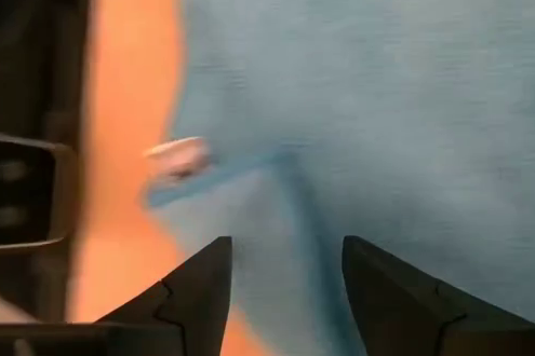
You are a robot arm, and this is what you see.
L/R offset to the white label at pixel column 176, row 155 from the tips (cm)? left by 4.5 centimetres
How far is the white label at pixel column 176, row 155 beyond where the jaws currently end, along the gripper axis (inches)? 1.7 inches
